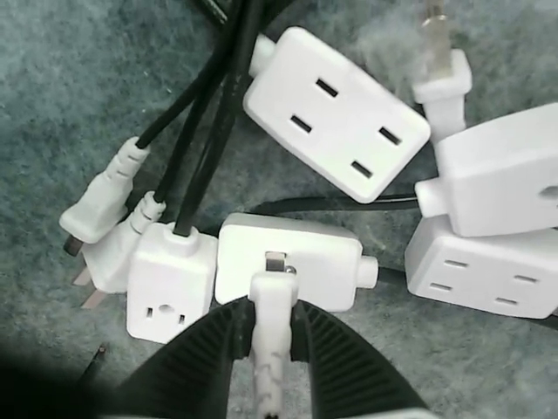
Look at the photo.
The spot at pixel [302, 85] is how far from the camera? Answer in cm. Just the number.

11.4

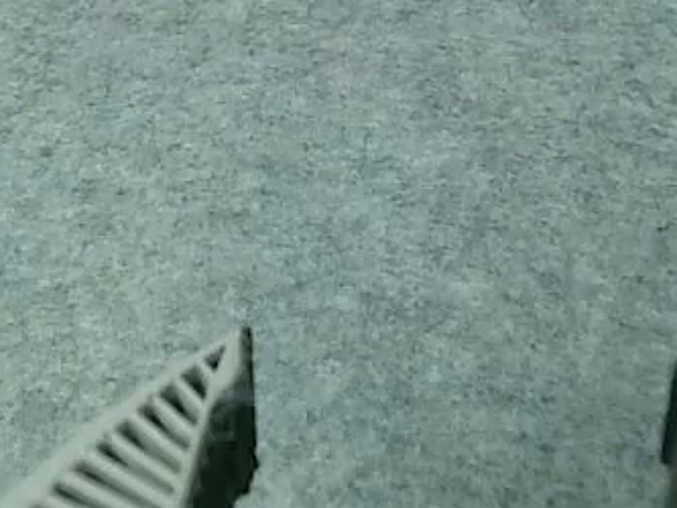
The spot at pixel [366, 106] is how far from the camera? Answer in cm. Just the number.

28.1

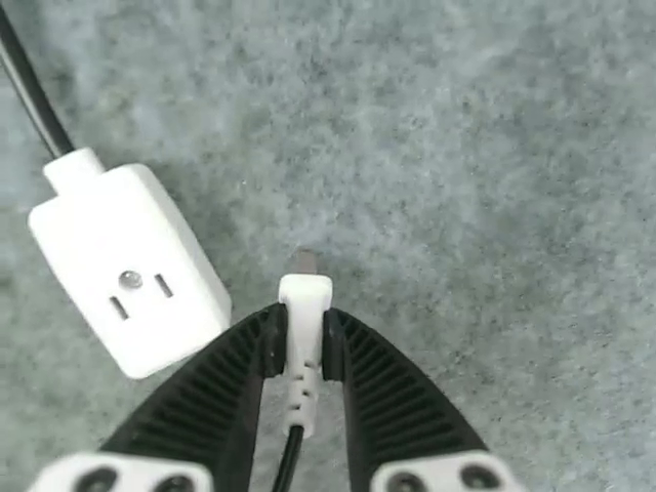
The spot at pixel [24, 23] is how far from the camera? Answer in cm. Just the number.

11.2

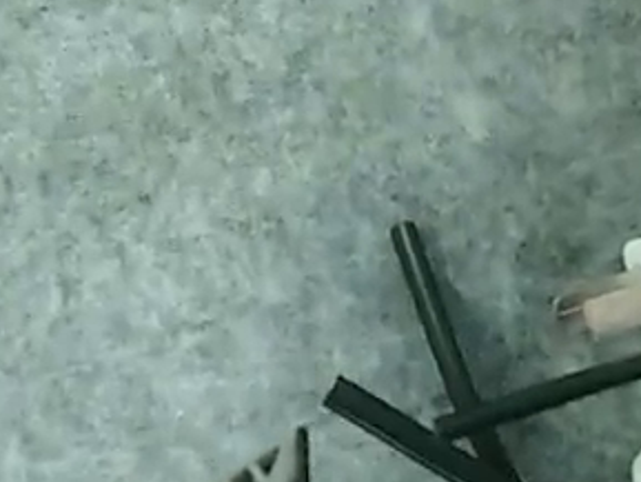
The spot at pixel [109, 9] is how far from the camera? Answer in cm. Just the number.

16.7

